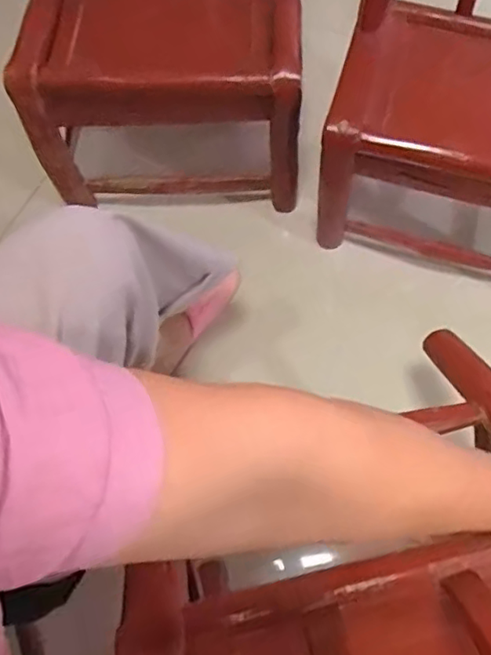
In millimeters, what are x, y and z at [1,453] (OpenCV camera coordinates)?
(-77, 38, 215)

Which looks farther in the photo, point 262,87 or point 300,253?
point 300,253

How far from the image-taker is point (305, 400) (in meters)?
0.315

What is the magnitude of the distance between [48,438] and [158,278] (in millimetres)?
465

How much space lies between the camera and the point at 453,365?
667mm

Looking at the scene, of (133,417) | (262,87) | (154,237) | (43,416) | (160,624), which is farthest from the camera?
(262,87)

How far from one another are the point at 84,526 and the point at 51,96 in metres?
0.659

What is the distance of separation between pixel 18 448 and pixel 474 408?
19.20 inches

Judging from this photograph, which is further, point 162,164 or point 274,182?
point 162,164

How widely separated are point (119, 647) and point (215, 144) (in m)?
0.885

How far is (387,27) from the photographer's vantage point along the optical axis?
750 millimetres

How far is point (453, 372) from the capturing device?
26.05 inches

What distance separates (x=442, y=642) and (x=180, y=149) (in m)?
0.912

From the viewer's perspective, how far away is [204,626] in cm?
46.8

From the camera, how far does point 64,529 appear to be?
0.749 feet

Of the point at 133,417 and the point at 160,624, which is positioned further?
the point at 160,624

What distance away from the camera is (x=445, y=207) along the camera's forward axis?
37.80 inches

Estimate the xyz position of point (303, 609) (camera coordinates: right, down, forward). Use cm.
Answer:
(4.3, 18.7, 45.7)

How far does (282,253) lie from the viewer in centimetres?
101.7

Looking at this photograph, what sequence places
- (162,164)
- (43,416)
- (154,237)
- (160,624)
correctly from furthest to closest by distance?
(162,164), (154,237), (160,624), (43,416)

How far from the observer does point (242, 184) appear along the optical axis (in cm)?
96.1

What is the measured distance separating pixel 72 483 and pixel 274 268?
815 millimetres

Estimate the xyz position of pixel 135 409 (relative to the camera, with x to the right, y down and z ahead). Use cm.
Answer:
(-4.3, 3.1, 26.2)
